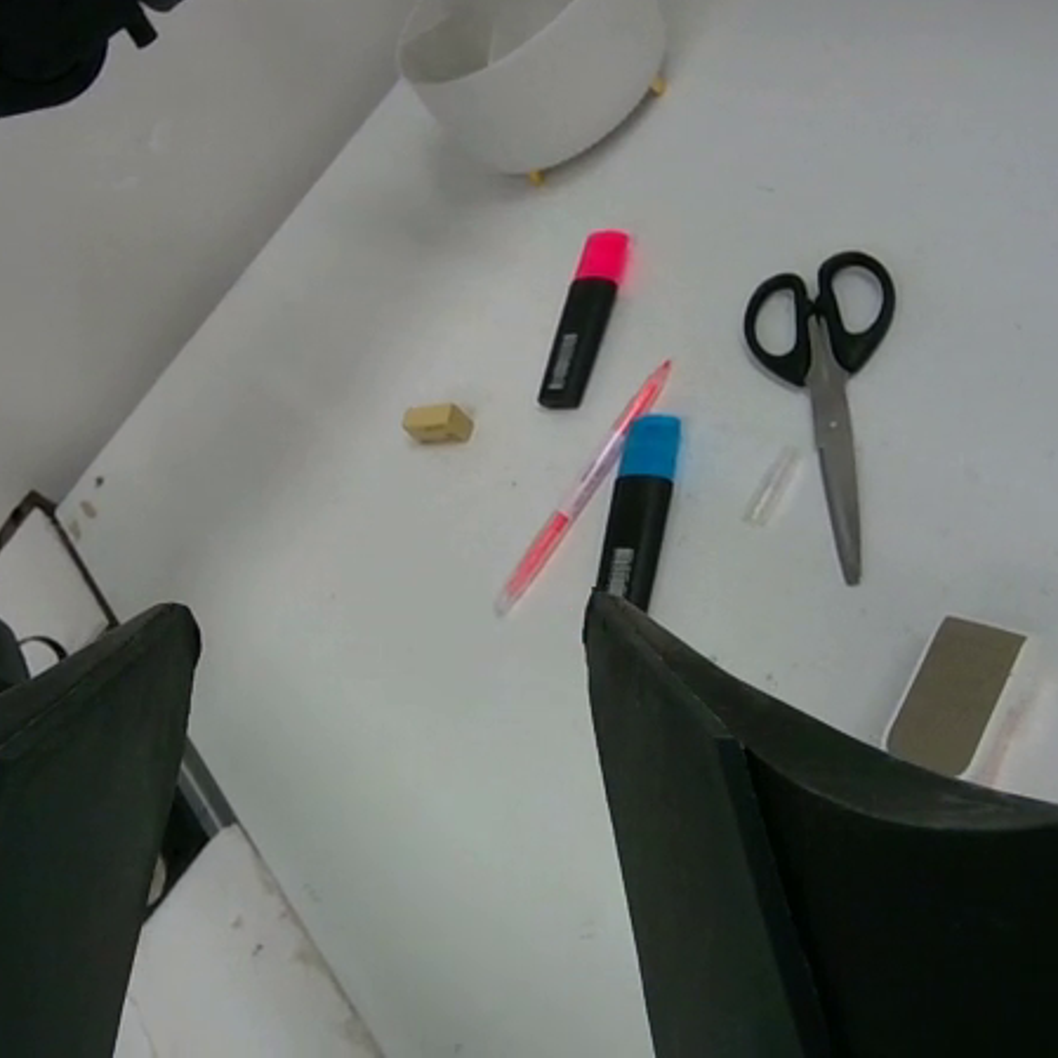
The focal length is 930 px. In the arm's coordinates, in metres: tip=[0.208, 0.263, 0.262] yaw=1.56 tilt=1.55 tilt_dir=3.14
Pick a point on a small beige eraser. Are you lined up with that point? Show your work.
Small beige eraser: at (430, 422)
Going straight down, the gripper lands at: (818, 931)
Offset right in the image ~ -0.127 m
Offset up in the image ~ 0.270 m
Image right, in the arm's axes = (cos(yaw), sin(yaw)) = (cos(1.56), sin(1.56)) = (0.011, 1.000)
Image up, in the arm's axes = (-sin(yaw), cos(yaw)) = (-1.000, 0.011)
Move = offset right * image right + offset up * image up = -0.127 * (0.011, 1.000) + 0.270 * (-1.000, 0.011) = (-0.271, -0.124) m
Goal = tip + move = (0.208, 0.263) + (-0.271, -0.124) = (-0.063, 0.139) m
Length of the move = sqrt((-0.271)**2 + (-0.124)**2) = 0.298 m
Lined up (within 0.02 m)? 0.298 >= 0.02, so no
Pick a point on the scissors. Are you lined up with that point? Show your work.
Scissors: at (828, 352)
Going straight down, the gripper lands at: (818, 931)
Offset right in the image ~ 0.069 m
Offset up in the image ~ 0.219 m
Image right, in the arm's axes = (cos(yaw), sin(yaw)) = (cos(1.56), sin(1.56)) = (0.011, 1.000)
Image up, in the arm's axes = (-sin(yaw), cos(yaw)) = (-1.000, 0.011)
Move = offset right * image right + offset up * image up = 0.069 * (0.011, 1.000) + 0.219 * (-1.000, 0.011) = (-0.218, 0.071) m
Goal = tip + move = (0.208, 0.263) + (-0.218, 0.071) = (-0.010, 0.334) m
Length of the move = sqrt((-0.218)**2 + 0.071**2) = 0.229 m
Lined up (within 0.02 m)? 0.229 >= 0.02, so no
